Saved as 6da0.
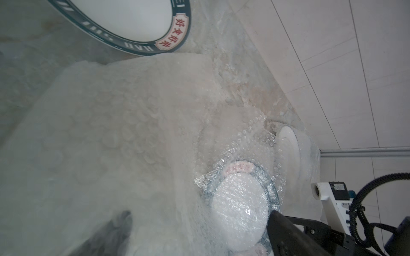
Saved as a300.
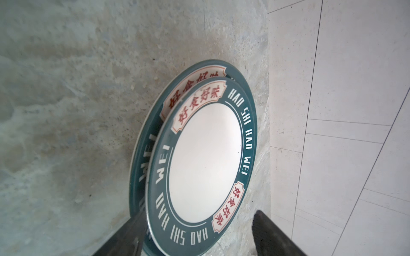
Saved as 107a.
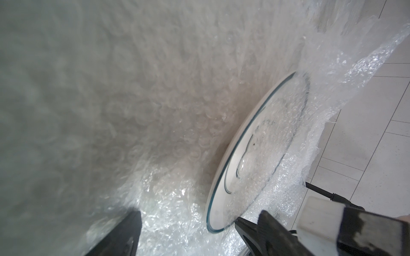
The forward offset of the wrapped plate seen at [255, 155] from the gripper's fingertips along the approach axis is 7.6 centimetres.
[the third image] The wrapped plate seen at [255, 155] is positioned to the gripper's right.
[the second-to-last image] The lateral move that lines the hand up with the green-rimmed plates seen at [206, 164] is 0.6 centimetres to the right.
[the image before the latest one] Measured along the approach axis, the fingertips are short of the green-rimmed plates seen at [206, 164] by 6.5 centimetres.
